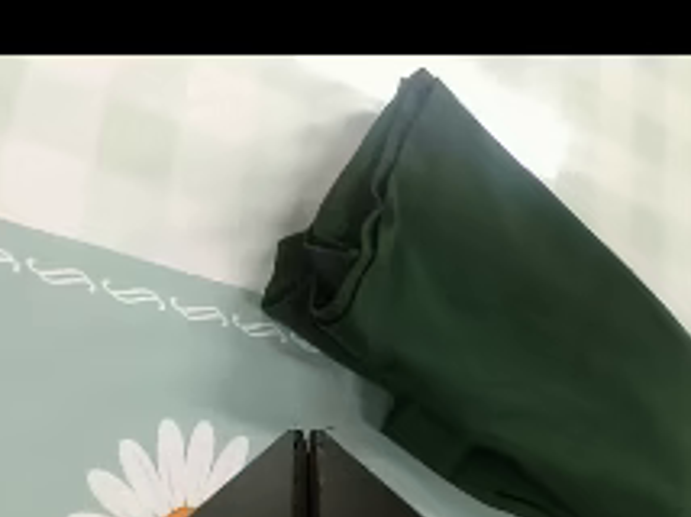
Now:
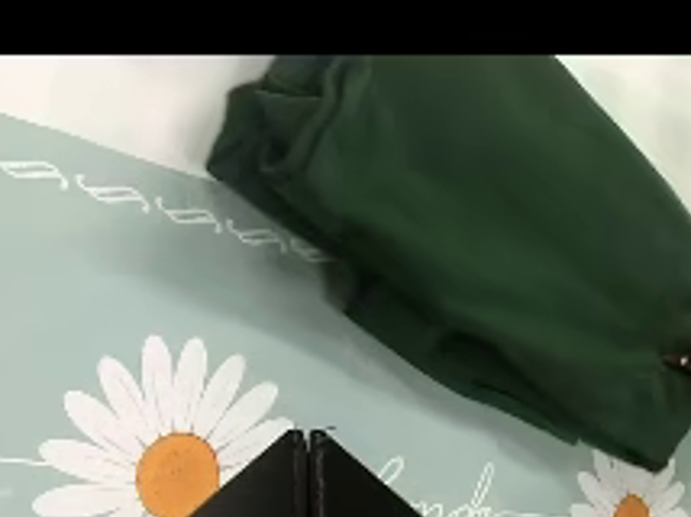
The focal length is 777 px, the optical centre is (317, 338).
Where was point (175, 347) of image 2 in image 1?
[187, 431]
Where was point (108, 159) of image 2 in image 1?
[130, 266]
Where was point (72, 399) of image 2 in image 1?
[95, 476]
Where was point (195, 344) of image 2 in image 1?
[204, 428]
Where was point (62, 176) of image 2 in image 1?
[91, 281]
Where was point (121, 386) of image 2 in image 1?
[137, 464]
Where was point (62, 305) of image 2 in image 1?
[88, 393]
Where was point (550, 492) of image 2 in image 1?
out of view
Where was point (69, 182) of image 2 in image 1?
[96, 287]
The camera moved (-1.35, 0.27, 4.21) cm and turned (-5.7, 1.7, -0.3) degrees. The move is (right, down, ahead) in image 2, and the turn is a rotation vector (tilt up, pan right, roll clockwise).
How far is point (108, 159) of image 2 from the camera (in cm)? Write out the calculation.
In image 1: (130, 266)
Lens distortion: small
Without the rotation = (130, 266) rotated by (5.7, -1.7, 0.3) degrees = (103, 185)
Parallax in y = 185 - 159 = 26 px
Pixels from centre = 185 - 338 = -153 px
Depth = (focal length × move down - pixels from centre × move ahead) / parallax = (777 × 0.27 - (-153) × 4.21) / 26 = (209.79 - (-644.13)) / 26 = 853.92 / 26 = 32.8 cm
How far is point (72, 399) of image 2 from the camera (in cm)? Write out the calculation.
In image 1: (95, 476)
Lens distortion: small
Without the rotation = (95, 476) rotated by (5.7, -1.7, 0.3) degrees = (72, 397)
Parallax in y = 397 - 399 = -2 px, too small to triangulate
Depth by eye ≈ 31.0 cm
